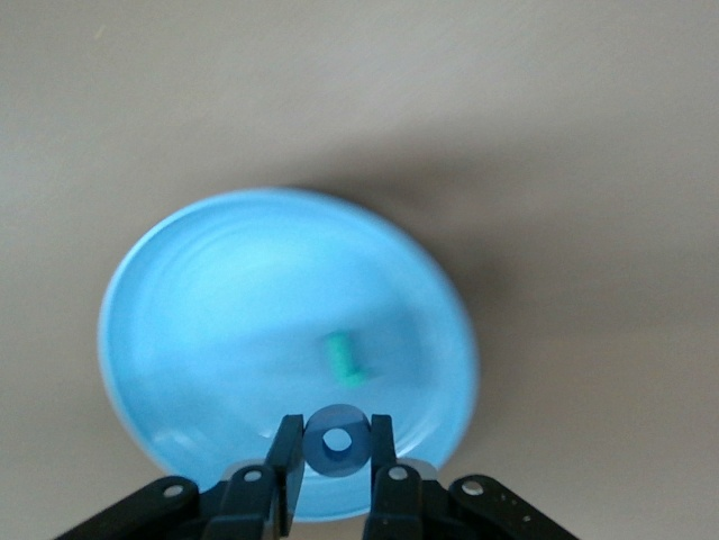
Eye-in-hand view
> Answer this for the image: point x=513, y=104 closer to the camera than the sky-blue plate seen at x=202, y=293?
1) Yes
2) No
1
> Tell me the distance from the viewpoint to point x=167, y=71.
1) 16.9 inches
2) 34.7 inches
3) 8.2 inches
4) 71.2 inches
3
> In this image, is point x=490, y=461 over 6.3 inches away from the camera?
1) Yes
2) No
1
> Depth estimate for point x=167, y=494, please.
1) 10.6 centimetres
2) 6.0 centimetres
1
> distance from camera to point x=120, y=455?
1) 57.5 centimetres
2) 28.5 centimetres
2
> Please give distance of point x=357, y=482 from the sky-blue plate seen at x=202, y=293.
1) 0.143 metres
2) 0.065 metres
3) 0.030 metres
1
